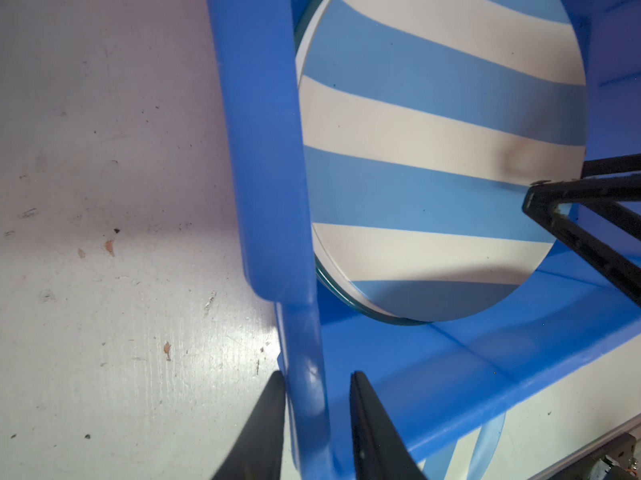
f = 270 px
[INFO] point (119, 191) z distance from camera (cm): 13.9
[INFO] point-to-point distance point (355, 32)–point (494, 60) (cm): 9.0
[INFO] point (330, 50) depth from viewpoint (cm): 12.5
[INFO] camera depth of point (34, 439) (cm): 14.0
[INFO] point (355, 32)-point (152, 419) closer to camera: point (355, 32)
[INFO] point (494, 60) depth (cm): 15.6
